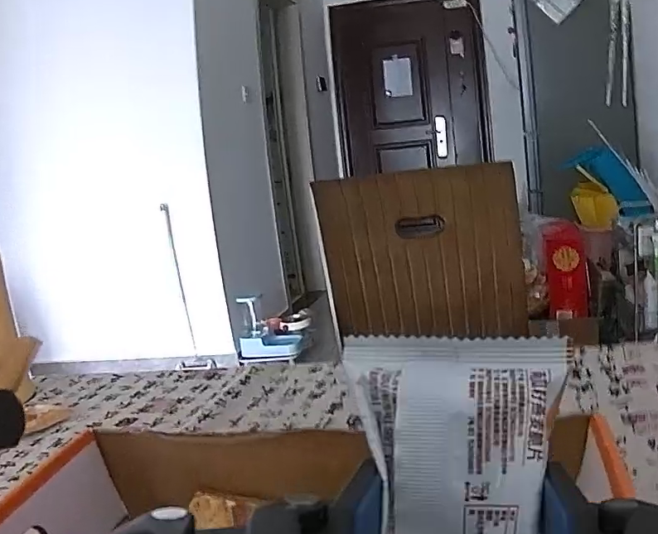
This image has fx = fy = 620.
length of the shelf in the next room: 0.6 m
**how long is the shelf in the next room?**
The shelf in the next room is 0.6 m long.

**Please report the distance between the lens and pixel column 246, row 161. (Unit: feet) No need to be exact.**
Its depth is about 11 ft.

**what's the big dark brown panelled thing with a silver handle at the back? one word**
Door

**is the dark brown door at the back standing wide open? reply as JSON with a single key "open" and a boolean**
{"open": false}

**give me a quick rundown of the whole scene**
A gripper is holding a white printed packet over an open cardboard box with orange edges, which sits on a patterned surface. Behind it are a room with grey and white walls, a dark brown door, and a mop-like pole leaning on the wall. Assorted household clutter, including red, blue and yellow items, is piled on the right.

